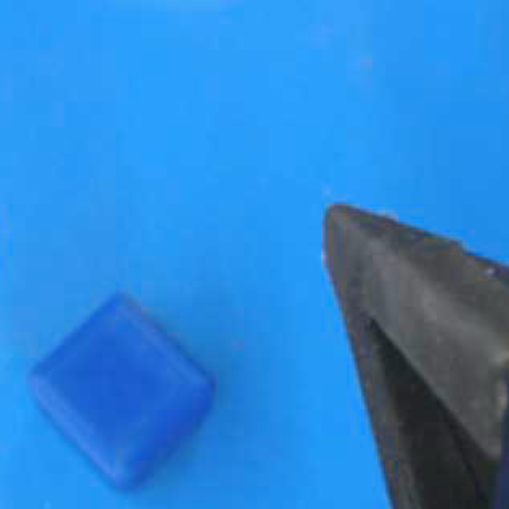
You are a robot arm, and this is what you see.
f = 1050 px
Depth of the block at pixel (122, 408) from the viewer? approx. 27.7 cm
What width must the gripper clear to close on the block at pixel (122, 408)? approx. 4.0 cm
